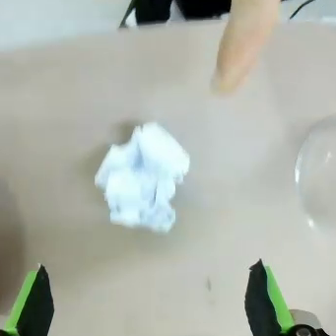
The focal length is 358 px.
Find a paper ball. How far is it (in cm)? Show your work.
Location: (143, 188)
Opposite edges: (128, 225), (155, 123)
Apparent span = sqrt((155 - 128)**2 + (225 - 123)**2) = 106 px
Physical span ~ 5.8 cm
Depth = focal length * physical span / apparent span = 358 * 5.8 / 106 = 19.6 cm
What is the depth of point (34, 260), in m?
0.218
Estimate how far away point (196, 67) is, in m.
0.215
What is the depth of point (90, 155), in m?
0.214
